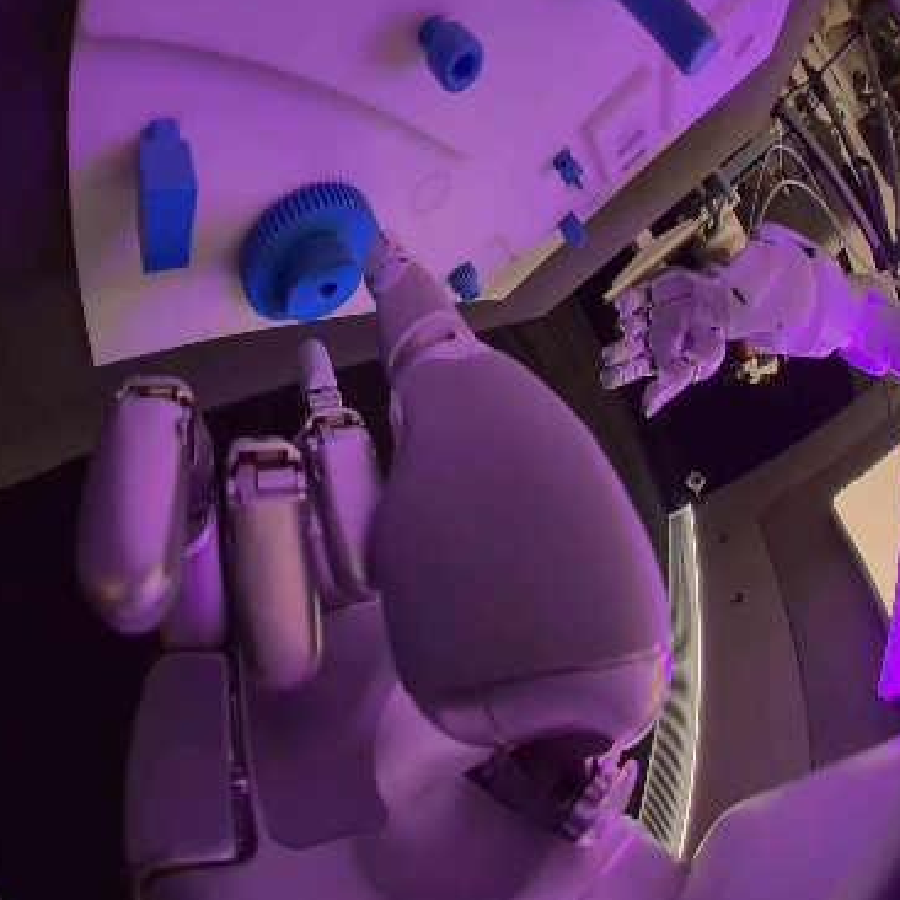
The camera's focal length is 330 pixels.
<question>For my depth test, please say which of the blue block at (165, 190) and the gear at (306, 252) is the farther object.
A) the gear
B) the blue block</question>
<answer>A)</answer>
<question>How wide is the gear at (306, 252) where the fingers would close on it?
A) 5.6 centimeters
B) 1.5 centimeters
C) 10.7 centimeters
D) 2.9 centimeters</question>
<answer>A)</answer>
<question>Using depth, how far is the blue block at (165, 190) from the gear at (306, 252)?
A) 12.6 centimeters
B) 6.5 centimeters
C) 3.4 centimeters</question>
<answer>B)</answer>
